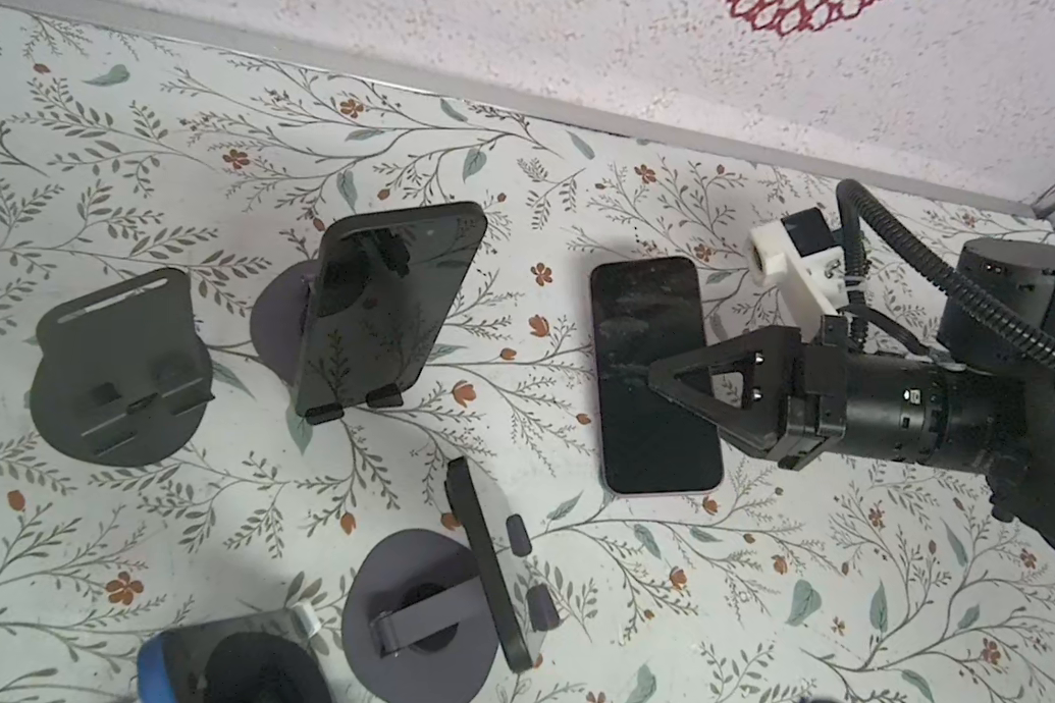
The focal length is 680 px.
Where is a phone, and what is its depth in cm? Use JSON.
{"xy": [662, 447], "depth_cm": 43.5}
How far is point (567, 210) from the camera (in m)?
0.509
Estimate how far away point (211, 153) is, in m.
0.434
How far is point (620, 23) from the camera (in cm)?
53.8
